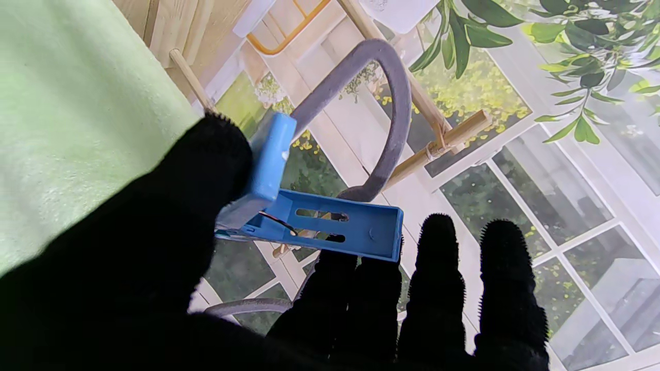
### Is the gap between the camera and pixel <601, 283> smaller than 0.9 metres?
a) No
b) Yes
b)

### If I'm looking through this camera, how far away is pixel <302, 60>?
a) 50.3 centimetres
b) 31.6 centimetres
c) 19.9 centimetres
a)

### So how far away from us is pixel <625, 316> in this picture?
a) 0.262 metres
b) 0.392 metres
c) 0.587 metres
b)

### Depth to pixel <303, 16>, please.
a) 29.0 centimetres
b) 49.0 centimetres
b)

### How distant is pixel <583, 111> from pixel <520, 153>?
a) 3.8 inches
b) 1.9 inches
a)

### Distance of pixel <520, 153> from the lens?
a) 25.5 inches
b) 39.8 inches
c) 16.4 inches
c)

